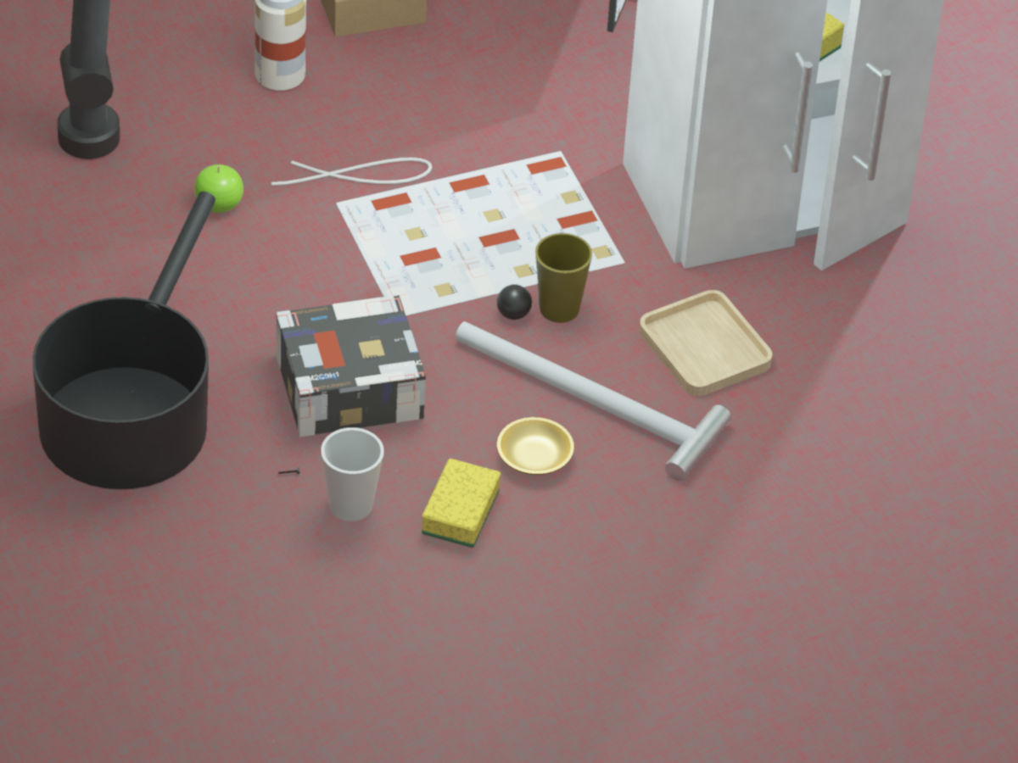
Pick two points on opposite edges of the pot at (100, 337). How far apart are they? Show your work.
Physical size ≈ 18.8 cm
Endpoints: (40, 335), (204, 342)
Size in pixels = √((204 − 40)² + (342 − 335)²) = 164 px
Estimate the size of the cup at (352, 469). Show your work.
Physical size ≈ 10.6 cm
Endpoints: (352, 428), (352, 520)
Size in pixels = 520 − 428 = 92 px
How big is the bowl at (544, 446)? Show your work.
Physical size ≈ 8.6 cm
Endpoints: (498, 446), (573, 446)
Size in pixels = 573 − 498 = 75 px
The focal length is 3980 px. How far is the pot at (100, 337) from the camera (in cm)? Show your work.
Depth = focal length × physical size / size in pixels = 3980 × 18.8 / 164 = 456.2 cm
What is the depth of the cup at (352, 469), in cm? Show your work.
Depth = focal length × physical size / size in pixels = 3980 × 10.6 / 92 = 458.6 cm
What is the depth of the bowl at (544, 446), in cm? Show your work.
Depth = focal length × physical size / size in pixels = 3980 × 8.6 / 75 = 456.4 cm
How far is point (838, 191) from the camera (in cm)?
475.6
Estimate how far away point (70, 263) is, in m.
4.796
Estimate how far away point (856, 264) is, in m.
4.857
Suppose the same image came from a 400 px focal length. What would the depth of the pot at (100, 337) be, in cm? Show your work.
Depth = focal length × physical size / size in pixels = 400 × 18.8 / 164 = 45.9 cm
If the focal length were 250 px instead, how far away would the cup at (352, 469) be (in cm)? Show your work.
Depth = focal length × physical size / size in pixels = 250 × 10.6 / 92 = 28.8 cm
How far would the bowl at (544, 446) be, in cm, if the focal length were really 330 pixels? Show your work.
Depth = focal length × physical size / size in pixels = 330 × 8.6 / 75 = 37.8 cm
